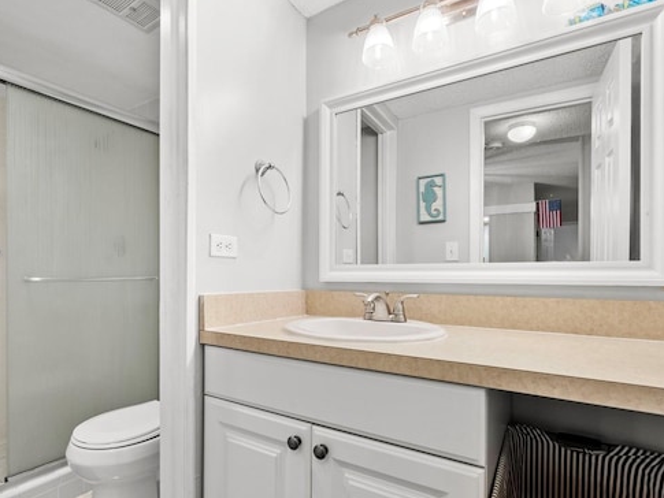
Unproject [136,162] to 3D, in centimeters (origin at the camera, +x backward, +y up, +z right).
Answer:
(-219, 51, -116)

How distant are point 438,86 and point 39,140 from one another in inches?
71.5

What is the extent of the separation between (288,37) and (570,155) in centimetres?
119

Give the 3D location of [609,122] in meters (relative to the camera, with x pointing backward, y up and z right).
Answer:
(-1.24, 0.37, 0.81)

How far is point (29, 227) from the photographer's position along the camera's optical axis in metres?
1.71

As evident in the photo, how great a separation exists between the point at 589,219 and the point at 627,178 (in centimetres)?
14

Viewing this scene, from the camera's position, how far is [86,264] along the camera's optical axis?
1.93 meters

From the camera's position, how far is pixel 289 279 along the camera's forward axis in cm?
162

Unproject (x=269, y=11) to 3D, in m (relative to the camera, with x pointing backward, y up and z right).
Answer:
(-1.59, 0.94, -0.26)

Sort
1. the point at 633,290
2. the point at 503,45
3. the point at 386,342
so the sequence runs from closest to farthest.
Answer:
the point at 386,342 < the point at 633,290 < the point at 503,45

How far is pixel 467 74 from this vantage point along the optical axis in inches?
57.1

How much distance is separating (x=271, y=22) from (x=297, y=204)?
2.40 feet

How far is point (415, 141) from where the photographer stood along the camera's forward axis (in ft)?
5.09

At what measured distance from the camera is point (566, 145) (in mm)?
1291

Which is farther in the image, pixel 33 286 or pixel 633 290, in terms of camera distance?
pixel 33 286

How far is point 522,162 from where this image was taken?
1354 mm

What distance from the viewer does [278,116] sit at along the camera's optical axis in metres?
1.61

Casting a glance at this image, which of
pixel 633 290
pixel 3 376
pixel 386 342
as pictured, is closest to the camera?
pixel 386 342

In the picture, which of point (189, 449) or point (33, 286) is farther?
point (33, 286)

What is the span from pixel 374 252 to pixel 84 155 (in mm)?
1610

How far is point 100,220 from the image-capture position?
2.01m

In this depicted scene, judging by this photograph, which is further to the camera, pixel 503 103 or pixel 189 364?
pixel 503 103

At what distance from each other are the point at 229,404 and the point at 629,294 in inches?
47.4
